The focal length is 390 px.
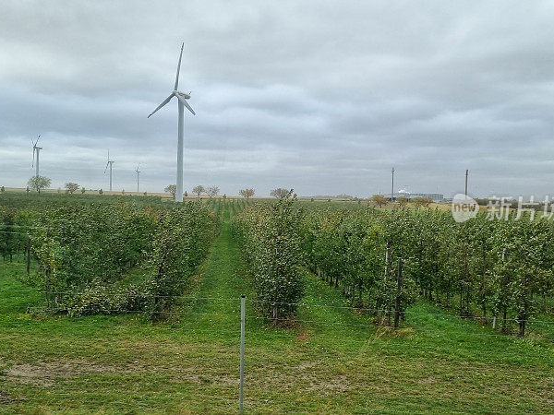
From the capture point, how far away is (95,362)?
11627 mm

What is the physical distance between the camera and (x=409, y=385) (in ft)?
33.7

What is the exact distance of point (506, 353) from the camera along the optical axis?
13.4m

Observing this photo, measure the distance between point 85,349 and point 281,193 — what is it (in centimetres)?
1202

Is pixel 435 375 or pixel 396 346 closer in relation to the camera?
pixel 435 375

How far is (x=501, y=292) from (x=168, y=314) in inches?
559

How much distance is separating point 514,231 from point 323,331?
12.7m

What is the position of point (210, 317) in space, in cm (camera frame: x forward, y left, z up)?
(1715, 291, -489)

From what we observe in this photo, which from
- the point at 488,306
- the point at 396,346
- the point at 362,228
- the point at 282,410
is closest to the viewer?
the point at 282,410

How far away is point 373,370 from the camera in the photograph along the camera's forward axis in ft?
37.3

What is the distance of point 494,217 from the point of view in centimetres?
2761

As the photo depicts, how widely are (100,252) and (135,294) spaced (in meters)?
4.72

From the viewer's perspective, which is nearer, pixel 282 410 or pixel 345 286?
pixel 282 410

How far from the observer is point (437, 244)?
21232mm

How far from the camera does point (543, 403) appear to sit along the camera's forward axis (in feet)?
31.1

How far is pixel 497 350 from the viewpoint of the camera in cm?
1369

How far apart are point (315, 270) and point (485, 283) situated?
55.1 feet

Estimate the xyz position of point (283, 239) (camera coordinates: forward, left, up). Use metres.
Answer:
(17.58, -0.33, -1.46)

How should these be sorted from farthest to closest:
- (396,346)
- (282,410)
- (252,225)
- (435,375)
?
(252,225), (396,346), (435,375), (282,410)

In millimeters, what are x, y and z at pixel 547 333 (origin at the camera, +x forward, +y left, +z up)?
(16372, -11752, -5465)

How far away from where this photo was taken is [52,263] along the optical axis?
17561 mm

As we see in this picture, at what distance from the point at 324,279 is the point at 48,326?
63.0 ft

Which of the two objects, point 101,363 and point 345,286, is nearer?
point 101,363
